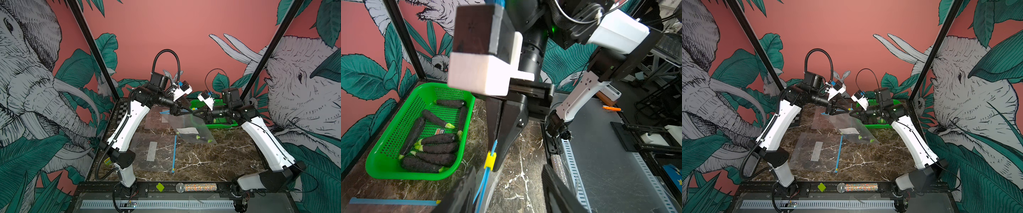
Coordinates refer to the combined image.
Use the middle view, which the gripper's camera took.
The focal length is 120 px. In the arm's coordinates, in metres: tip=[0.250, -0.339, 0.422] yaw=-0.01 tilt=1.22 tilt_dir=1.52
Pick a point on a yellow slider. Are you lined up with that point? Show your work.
Yellow slider: pixel (490, 161)
Spot straight below the gripper: (494, 209)
Error right in the image ≈ -0.016 m
Error up in the image ≈ 0.015 m
Image right, in the arm's axes = (cos(yaw), sin(yaw)) = (cos(-0.01), sin(-0.01)) = (1.000, -0.010)
Image up, in the arm's axes = (-sin(yaw), cos(yaw)) = (0.010, 1.000)
Move = error right · image right + error up · image up = -0.016 · (1.000, -0.010) + 0.015 · (0.010, 1.000) = (-0.016, 0.015) m
Goal = tip + move = (0.250, -0.339) + (-0.016, 0.015) = (0.234, -0.324) m
Length of the move = √((-0.016)² + 0.015²) = 0.022 m
Lined up (within 0.02 m)? 0.022 ≥ 0.02, so no
